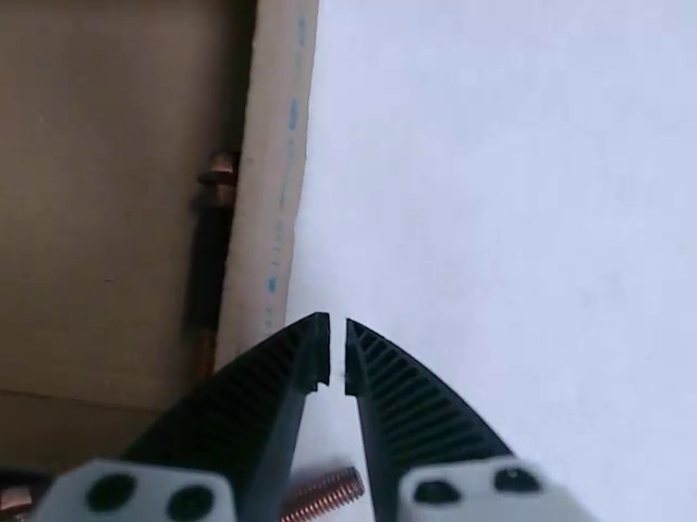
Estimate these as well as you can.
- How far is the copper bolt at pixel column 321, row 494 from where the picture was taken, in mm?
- 154 millimeters.
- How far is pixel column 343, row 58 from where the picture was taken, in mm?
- Close to 165 millimeters.
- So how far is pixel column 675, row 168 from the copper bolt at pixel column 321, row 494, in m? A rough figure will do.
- Best guess: 0.15 meters.
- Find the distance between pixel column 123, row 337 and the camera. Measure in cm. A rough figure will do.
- Maybe 17 centimeters.
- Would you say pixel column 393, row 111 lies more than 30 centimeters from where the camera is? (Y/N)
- N
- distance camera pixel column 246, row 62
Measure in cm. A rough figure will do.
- 17 centimeters or so.
